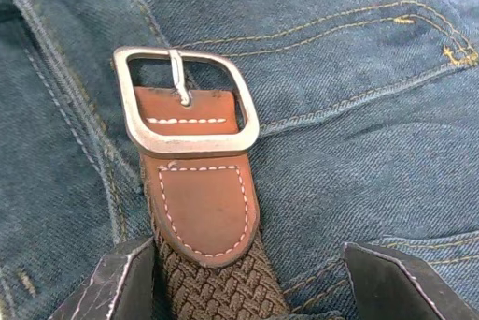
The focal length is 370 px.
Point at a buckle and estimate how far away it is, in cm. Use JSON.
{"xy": [226, 144], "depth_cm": 11.4}
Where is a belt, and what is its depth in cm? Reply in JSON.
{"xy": [185, 132], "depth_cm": 11.2}
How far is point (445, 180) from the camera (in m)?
0.131
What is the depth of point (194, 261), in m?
0.096
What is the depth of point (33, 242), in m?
0.102
